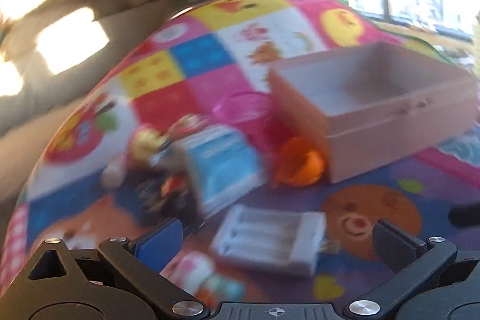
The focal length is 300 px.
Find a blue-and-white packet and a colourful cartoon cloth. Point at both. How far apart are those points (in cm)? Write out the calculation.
Blue-and-white packet: at (222, 168), depth ~ 25.6 cm
Colourful cartoon cloth: at (203, 43), depth ~ 52.1 cm
Offset in the image plane ~ 22.8 cm
Depth offset = 52.1 - 25.6 = 26.5 cm
Total distance = sqrt(offset in the image plane**2 + depth offset**2) = sqrt(22.8**2 + 26.5**2) = 35.0 cm
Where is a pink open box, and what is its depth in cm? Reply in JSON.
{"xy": [375, 108], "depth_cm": 24.6}
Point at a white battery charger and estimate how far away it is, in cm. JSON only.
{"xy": [270, 244], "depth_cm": 20.7}
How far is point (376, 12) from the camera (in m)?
2.730
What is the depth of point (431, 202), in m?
0.229
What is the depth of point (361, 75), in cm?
44.7
